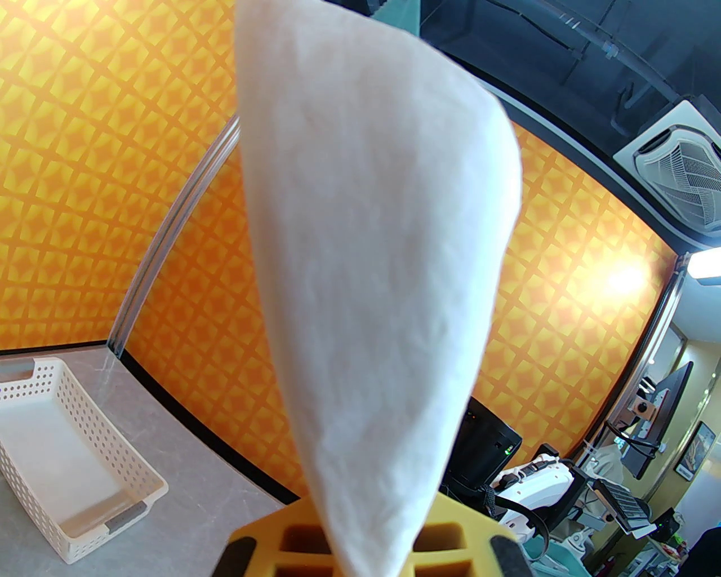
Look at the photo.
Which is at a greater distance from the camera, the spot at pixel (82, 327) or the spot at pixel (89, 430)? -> The spot at pixel (82, 327).
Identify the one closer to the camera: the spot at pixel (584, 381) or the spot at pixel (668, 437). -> The spot at pixel (584, 381).
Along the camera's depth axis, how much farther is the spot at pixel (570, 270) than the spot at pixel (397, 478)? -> 618 millimetres.
